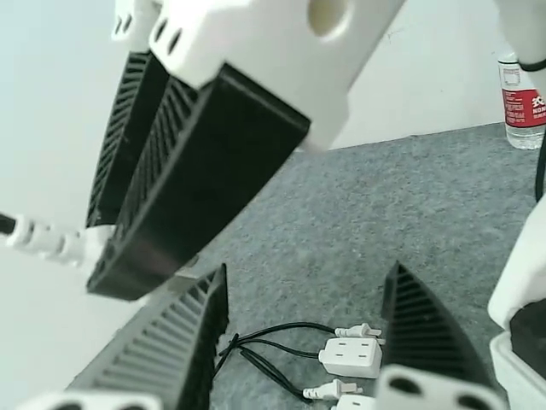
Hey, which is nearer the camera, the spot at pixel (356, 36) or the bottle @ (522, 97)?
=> spot at pixel (356, 36)
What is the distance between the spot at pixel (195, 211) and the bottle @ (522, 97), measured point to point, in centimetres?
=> 50.9
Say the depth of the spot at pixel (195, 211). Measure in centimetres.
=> 7.8
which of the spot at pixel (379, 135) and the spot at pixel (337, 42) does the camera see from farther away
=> spot at pixel (379, 135)
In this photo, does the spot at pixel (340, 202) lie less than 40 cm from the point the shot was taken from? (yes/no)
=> no
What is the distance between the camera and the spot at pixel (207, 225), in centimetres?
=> 8.1
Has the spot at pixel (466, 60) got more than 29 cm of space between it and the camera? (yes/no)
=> yes
